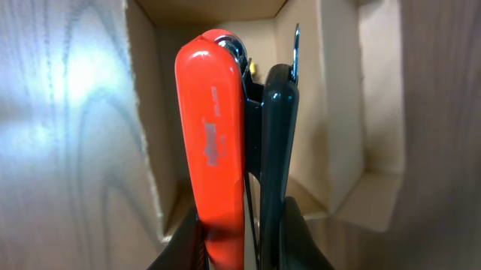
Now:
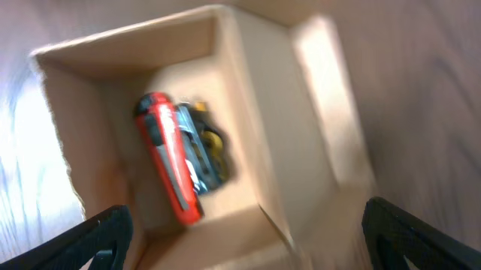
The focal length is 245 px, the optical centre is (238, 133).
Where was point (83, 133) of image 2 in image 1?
[147, 71]
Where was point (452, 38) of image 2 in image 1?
out of view
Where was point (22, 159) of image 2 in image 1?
[74, 91]
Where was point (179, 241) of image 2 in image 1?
hidden
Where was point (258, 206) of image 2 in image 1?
[290, 176]
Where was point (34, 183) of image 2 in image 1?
[82, 116]
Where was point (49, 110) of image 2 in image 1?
[129, 40]
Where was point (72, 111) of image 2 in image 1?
[142, 47]
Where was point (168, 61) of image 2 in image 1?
[230, 17]
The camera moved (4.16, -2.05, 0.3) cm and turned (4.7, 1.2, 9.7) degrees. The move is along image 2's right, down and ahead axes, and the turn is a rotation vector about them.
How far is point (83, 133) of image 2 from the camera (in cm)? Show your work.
Same point in image 1: (147, 71)
Lens distortion: small
With the camera's turn undone = (147, 71) rotated by (-4.7, -1.2, -9.7) degrees = (135, 108)
Shift in x = 135 - 83 = 52 px
Pixels from centre = 135 - 238 = -103 px
Depth = (focal length * move right - pixels from centre * move ahead) / shift = (245 * 4.16 - (-103) * 0.3) / 52 = (1019.2 - (-30.9)) / 52 = 1050.1 / 52 = 20.2 cm
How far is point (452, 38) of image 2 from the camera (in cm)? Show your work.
Same point in image 1: out of view, so can't triangulate
Depth by eye ~ 30.9 cm
